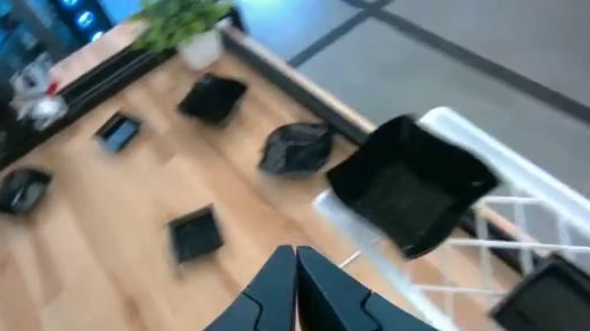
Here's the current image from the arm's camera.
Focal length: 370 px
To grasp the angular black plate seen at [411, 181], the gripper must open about 8.4 centimetres.
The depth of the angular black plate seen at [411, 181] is 27.0 centimetres.
